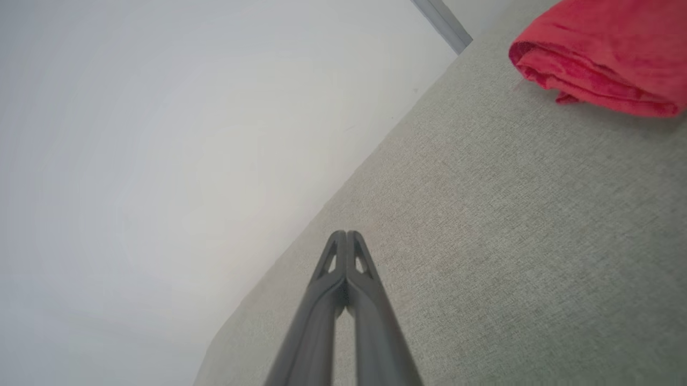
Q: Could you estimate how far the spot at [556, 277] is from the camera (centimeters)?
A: The distance between the lens and the spot at [556, 277] is 13.8 cm.
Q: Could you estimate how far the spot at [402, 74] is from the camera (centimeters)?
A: The distance between the lens and the spot at [402, 74] is 53.7 cm.
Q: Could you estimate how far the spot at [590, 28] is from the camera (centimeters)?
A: The distance between the lens and the spot at [590, 28] is 15.7 cm.
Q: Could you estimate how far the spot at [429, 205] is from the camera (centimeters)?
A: The distance between the lens and the spot at [429, 205] is 23.7 cm.
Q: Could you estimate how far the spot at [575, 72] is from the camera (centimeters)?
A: The distance between the lens and the spot at [575, 72] is 16.2 cm.
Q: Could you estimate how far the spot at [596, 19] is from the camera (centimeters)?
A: The distance between the lens and the spot at [596, 19] is 15.7 cm.
